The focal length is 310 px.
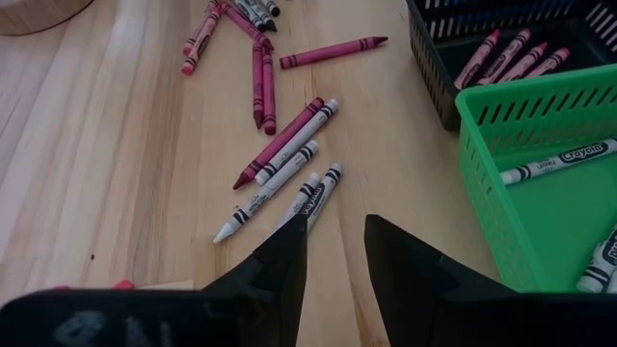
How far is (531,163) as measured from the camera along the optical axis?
187 millimetres

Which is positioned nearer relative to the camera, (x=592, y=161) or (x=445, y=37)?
(x=592, y=161)

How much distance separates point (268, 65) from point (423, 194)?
16.4 cm

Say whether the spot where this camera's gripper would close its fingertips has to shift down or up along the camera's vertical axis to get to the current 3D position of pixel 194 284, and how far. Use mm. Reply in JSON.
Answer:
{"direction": "down", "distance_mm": 46}

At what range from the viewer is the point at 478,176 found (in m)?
0.160

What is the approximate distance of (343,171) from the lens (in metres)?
0.209

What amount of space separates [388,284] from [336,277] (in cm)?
9.8

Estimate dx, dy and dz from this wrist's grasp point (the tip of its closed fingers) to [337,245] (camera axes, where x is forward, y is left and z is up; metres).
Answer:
(0.076, -0.006, -0.022)

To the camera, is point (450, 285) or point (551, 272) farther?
point (551, 272)

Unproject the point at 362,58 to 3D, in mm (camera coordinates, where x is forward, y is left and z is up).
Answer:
(258, -43, 98)

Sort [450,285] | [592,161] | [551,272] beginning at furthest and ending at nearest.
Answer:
[592,161], [551,272], [450,285]

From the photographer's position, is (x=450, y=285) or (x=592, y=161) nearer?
(x=450, y=285)

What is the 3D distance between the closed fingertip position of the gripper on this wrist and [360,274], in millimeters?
78

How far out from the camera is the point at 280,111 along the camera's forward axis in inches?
9.50

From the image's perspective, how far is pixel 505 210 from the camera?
13.0 cm

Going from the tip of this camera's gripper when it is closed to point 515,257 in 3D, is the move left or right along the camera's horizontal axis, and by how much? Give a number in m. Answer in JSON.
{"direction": "right", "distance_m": 0.077}

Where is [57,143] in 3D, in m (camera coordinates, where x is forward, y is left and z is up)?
(0.256, 0.210, 0.027)

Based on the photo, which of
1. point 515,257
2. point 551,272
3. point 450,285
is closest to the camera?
point 450,285

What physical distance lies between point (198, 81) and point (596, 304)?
0.285 meters

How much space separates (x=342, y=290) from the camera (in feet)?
0.568

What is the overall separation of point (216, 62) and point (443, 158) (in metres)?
0.208

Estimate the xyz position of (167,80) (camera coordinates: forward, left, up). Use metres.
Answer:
(0.275, 0.127, 0.085)

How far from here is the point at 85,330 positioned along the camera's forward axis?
1.41 inches

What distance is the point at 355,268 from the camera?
178 mm

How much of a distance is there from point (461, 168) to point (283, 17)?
21.6 cm

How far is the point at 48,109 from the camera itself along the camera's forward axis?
0.278 metres

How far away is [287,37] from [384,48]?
88mm
